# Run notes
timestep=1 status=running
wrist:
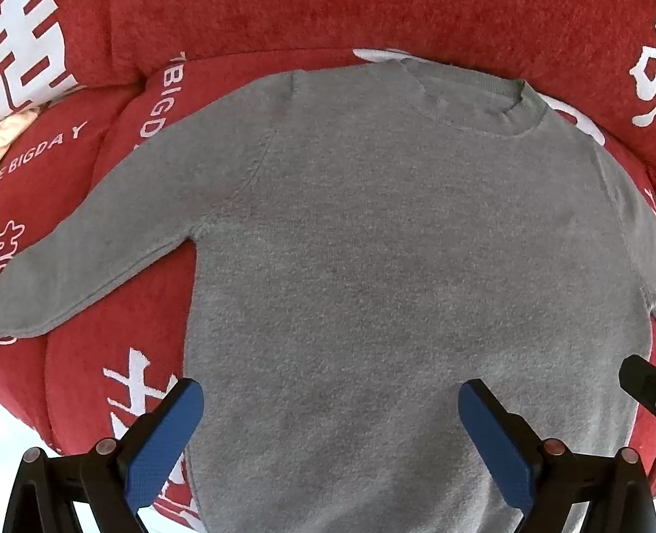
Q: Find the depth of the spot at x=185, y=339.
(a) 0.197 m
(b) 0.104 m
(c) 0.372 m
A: a
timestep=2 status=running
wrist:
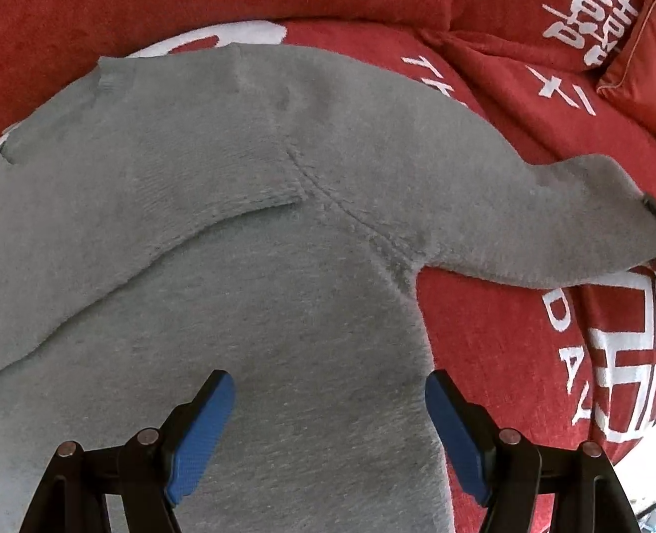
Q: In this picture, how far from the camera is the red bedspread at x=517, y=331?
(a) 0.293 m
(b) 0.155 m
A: b
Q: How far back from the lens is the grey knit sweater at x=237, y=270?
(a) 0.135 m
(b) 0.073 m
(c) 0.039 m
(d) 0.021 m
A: a
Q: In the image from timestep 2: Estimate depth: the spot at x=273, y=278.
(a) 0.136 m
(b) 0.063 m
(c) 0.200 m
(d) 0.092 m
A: a
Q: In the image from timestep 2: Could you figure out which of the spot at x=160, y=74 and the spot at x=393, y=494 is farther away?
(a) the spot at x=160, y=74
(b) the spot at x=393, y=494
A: a
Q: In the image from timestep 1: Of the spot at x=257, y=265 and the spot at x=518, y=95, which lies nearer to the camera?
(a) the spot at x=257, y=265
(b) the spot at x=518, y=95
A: a
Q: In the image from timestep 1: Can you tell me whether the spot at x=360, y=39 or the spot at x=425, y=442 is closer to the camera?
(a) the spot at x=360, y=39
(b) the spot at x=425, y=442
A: b
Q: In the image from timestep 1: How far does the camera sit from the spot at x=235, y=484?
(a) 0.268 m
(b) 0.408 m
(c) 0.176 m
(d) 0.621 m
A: c
